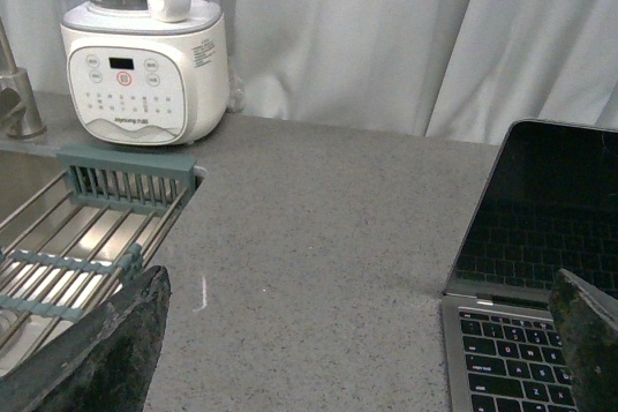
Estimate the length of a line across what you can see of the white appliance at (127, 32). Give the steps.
Physical size: about 20.1 cm
Endpoints: (63, 39), (223, 22)
Size in pixels = sqrt((223 - 63)^2 + (39 - 22)^2) = 161 px
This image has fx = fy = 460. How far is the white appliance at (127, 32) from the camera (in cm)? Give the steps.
Distance = focal length * physical size / size in pixels = 460 * 20.1 / 161 = 57.4 cm
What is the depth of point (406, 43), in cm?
65.9
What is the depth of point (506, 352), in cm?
38.8
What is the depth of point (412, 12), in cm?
63.3
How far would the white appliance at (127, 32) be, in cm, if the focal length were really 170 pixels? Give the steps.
Distance = focal length * physical size / size in pixels = 170 * 20.1 / 161 = 21.2 cm
